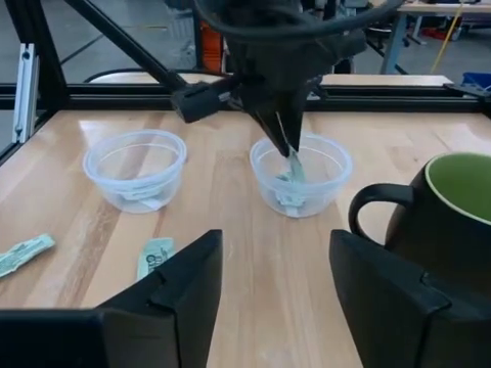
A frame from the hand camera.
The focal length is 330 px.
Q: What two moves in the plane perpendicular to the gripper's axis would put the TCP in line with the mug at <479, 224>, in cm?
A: right 13.0 centimetres and down 3.4 centimetres
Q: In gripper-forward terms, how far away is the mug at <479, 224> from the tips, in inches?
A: about 3.1 inches
